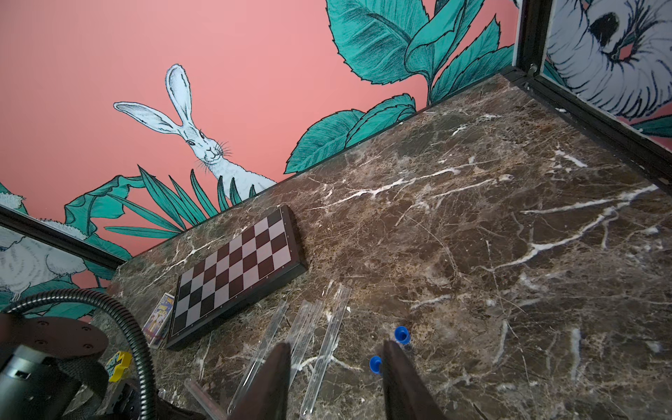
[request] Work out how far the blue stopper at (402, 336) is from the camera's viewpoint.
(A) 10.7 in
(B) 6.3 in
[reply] (A) 10.7 in
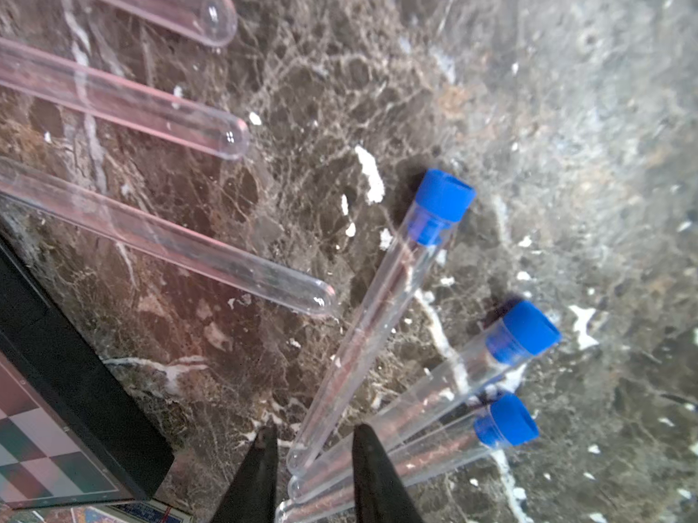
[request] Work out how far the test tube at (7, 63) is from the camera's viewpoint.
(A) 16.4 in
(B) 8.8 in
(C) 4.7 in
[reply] (C) 4.7 in
